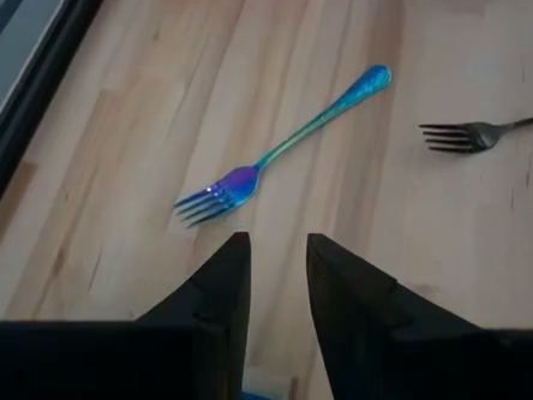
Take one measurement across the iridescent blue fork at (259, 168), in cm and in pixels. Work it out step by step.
Real span ≈ 19.7 cm
Edge pixels: (185, 220), (390, 78)
Span in the image = √((390 - 185)² + (220 - 78)²) = 249 px
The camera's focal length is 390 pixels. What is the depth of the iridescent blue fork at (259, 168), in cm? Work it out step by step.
Distance from the camera = focal length · real span / span in the image = 390 · 19.7 / 249 = 30.9 cm
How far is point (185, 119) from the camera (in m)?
0.311
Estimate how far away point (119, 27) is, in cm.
35.0
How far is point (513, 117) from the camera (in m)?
0.298
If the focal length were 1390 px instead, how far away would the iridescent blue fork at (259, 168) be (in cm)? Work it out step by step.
Distance from the camera = focal length · real span / span in the image = 1390 · 19.7 / 249 = 110.0 cm
